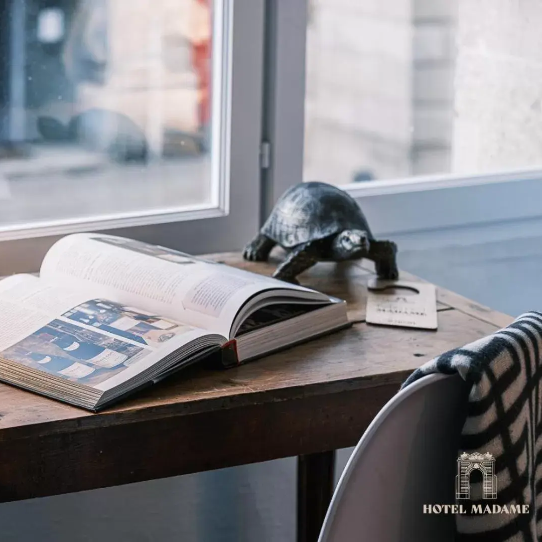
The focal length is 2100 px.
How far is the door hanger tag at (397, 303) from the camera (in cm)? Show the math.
Opposite edges: (366, 301), (437, 308)
Actual span ≈ 7.8 cm
Span in pixels = √((437 − 366)² + (308 − 301)²) = 71 px
Distance from the camera = focal length × actual span / span in pixels = 2100 × 7.8 / 71 = 230.7 cm
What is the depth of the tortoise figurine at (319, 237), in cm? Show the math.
Opposite edges: (242, 252), (396, 249)
Actual span ≈ 17.6 cm
Span in pixels = √((396 − 242)² + (252 − 249)²) = 154 px
Distance from the camera = focal length × actual span / span in pixels = 2100 × 17.6 / 154 = 240.0 cm
